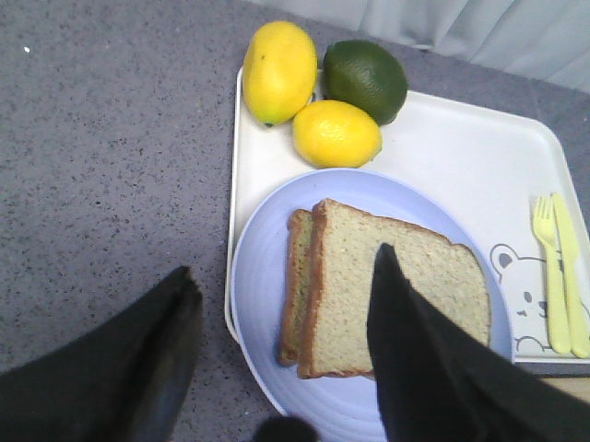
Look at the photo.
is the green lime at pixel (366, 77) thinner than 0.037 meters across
no

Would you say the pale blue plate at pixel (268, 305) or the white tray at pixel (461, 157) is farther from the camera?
It's the white tray.

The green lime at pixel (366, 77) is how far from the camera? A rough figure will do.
I'd estimate 37 centimeters.

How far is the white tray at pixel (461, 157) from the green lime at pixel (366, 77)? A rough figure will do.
Straight line: 17 centimeters.

